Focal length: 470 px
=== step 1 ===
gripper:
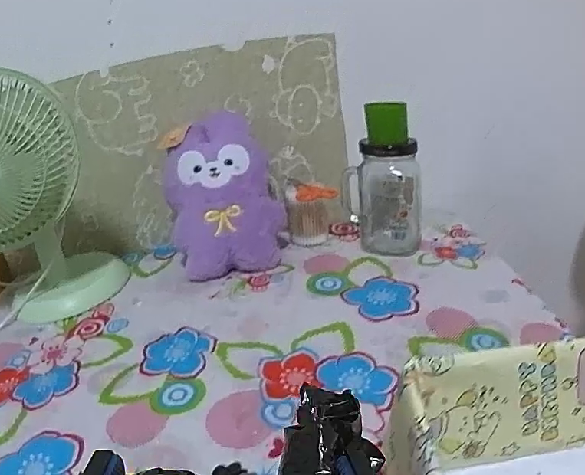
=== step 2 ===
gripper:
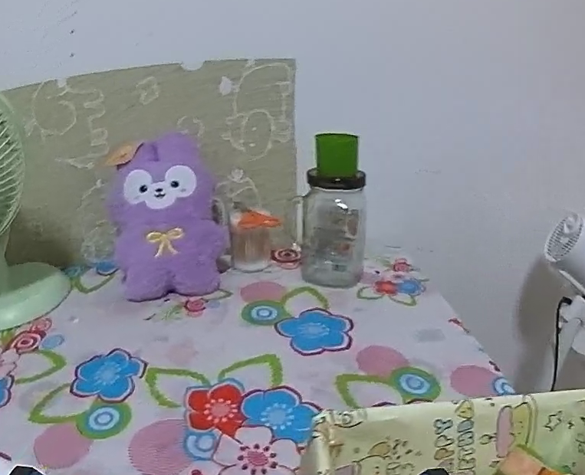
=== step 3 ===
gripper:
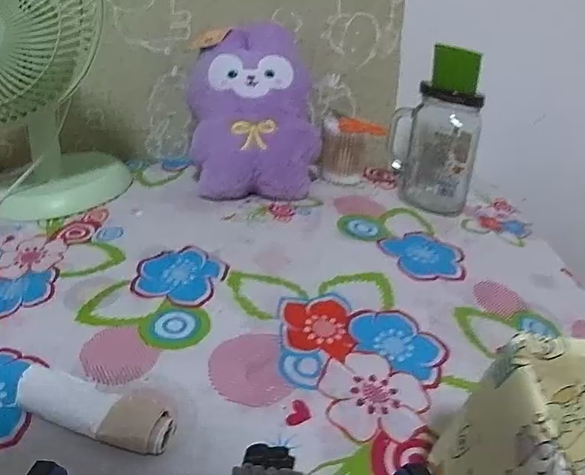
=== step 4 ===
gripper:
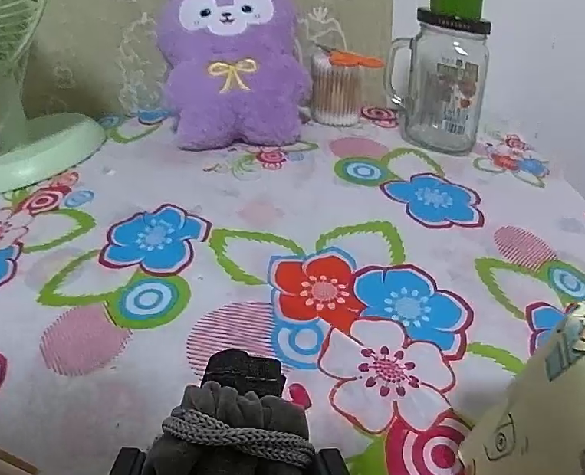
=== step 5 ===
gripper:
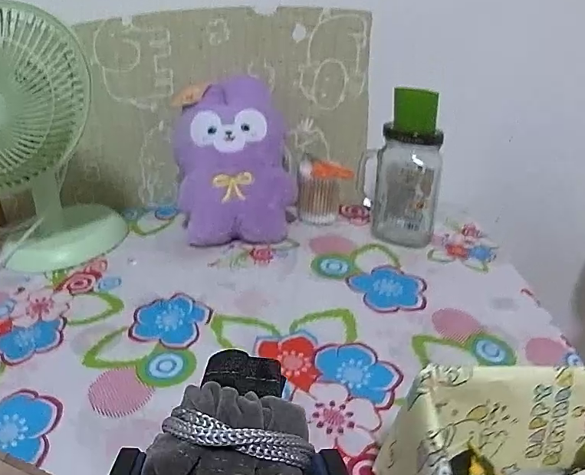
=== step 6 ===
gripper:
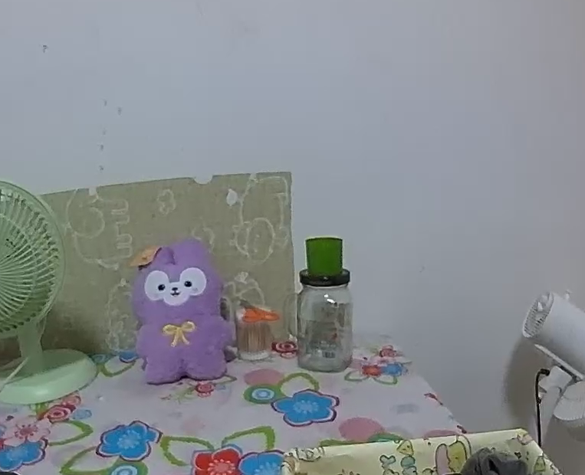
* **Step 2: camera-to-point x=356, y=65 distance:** 648 millimetres
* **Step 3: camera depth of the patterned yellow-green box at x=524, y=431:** 137 millimetres
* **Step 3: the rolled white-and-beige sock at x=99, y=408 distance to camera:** 222 millimetres
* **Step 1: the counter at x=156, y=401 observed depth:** 370 millimetres
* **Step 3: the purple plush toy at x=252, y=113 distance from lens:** 482 millimetres
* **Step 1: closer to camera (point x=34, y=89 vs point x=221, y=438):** point x=221, y=438
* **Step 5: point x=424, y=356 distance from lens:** 379 millimetres
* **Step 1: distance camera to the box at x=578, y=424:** 250 millimetres
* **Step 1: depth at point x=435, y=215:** 710 millimetres
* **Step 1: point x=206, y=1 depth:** 590 millimetres
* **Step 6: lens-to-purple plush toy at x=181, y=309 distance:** 646 millimetres
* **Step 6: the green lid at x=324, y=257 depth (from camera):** 646 millimetres
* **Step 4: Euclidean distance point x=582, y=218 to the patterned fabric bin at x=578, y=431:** 343 millimetres
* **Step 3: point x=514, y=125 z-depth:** 619 millimetres
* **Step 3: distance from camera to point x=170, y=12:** 537 millimetres
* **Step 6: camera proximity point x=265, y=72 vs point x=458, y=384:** point x=265, y=72
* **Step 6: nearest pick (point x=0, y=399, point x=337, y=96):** point x=0, y=399
